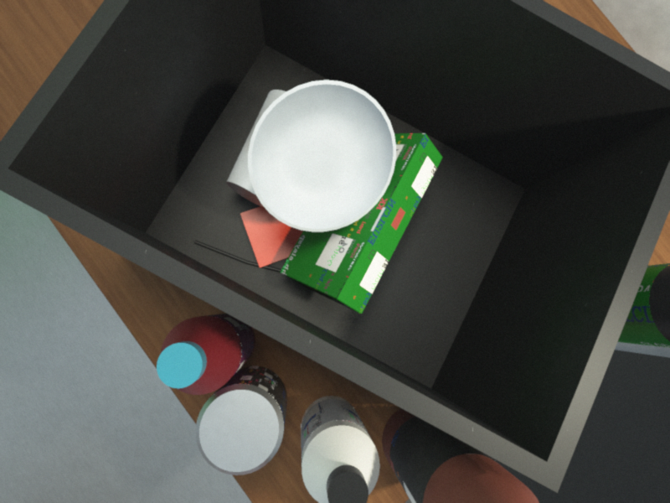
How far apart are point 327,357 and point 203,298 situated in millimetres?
83

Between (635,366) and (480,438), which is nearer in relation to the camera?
(480,438)

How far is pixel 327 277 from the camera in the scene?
382 millimetres

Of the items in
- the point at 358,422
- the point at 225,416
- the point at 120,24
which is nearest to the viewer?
the point at 120,24

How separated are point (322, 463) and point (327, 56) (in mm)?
416

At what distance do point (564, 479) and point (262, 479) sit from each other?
68.2cm

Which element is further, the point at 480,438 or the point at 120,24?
the point at 120,24

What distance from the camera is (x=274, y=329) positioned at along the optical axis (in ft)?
0.788

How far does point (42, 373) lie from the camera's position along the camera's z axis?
39.79 inches

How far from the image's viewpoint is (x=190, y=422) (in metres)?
1.027

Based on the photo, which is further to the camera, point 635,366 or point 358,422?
point 635,366

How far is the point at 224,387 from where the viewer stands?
0.341 metres

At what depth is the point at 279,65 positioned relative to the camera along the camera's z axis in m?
0.494

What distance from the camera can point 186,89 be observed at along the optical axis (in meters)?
0.379

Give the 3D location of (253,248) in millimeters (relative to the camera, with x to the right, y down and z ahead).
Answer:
(-94, -3, 456)

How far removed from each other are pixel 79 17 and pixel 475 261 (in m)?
0.565

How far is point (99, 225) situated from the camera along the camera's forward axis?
0.239m

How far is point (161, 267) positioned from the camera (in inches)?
9.42

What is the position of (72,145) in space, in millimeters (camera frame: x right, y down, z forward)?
(-184, -74, 278)

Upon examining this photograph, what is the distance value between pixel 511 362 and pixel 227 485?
0.947 meters

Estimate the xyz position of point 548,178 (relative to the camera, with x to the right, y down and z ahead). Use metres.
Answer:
(0.244, -0.083, 0.452)

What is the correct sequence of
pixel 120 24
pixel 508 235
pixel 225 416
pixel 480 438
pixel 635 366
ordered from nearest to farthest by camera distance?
pixel 480 438 < pixel 120 24 < pixel 225 416 < pixel 508 235 < pixel 635 366

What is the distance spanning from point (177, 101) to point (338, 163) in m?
0.163
